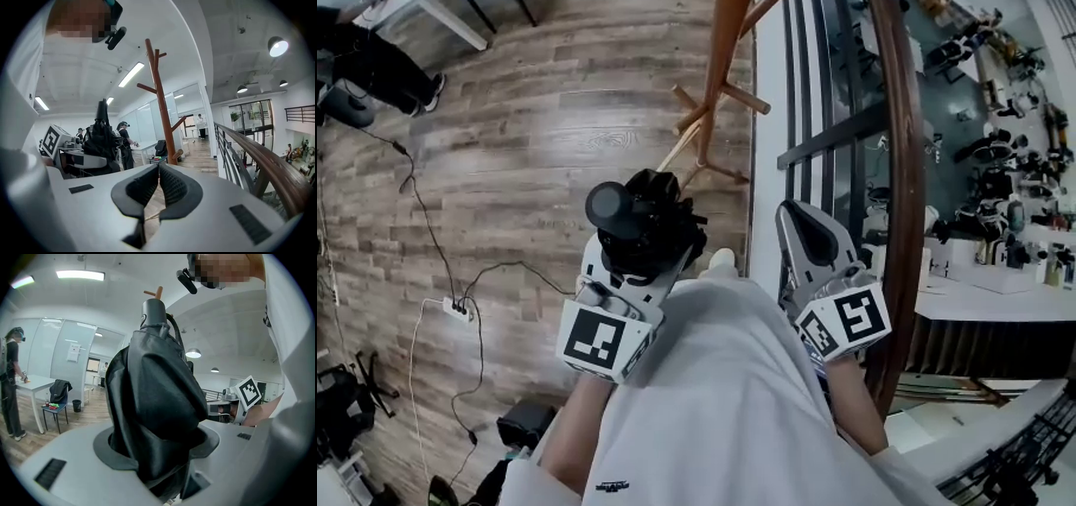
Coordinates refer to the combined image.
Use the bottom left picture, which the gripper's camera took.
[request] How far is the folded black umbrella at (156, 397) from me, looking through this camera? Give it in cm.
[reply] 6.1 cm.
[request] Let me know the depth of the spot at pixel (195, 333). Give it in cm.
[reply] 271.6 cm.
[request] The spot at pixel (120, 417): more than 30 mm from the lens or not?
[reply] Yes.
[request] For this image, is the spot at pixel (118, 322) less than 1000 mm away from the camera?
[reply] No.
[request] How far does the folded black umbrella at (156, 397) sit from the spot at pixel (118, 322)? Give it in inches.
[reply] 121.7 in.
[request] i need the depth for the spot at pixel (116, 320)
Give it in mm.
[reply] 1980 mm.
